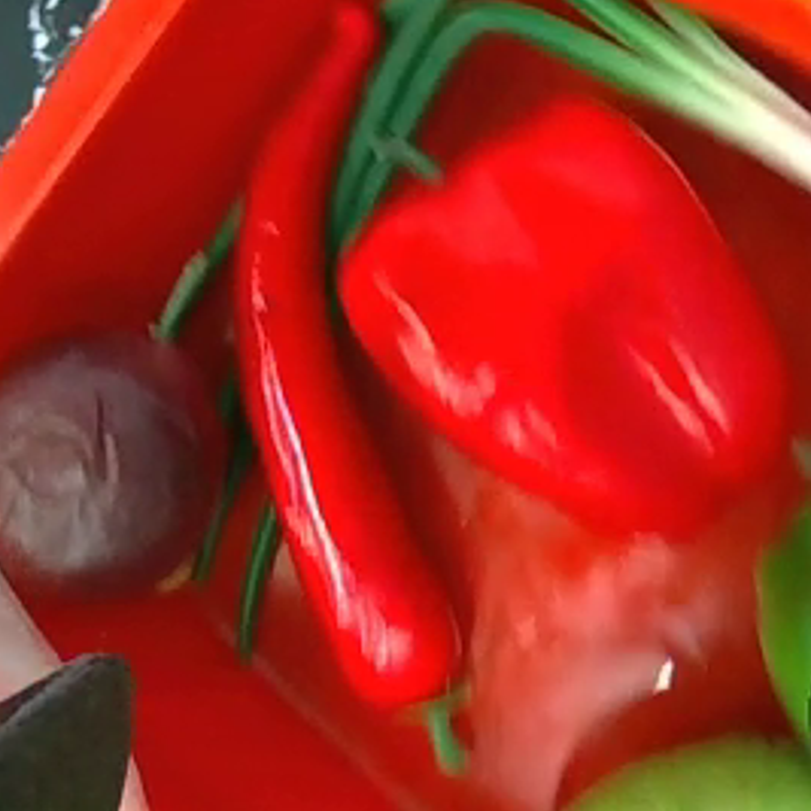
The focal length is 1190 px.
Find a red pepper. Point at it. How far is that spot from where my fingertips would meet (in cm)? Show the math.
Where the fingertips would meet: at (468, 675), depth ≈ 14.9 cm
Red pepper: at (554, 302), depth ≈ 22.4 cm
Forward = object depth − fingertip depth = 22.4 − 14.9 = 7.5 cm
Right of the fingertips ≈ 1.5 cm
Down from the fingertips ≈ -6.0 cm
Straight-line distance = √(forward² + right² + down²) = √(7.5² + 1.5² + (-6.0)²) = 9.7 cm
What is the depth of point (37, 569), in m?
0.256
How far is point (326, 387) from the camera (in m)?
0.269
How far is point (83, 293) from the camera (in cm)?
26.6
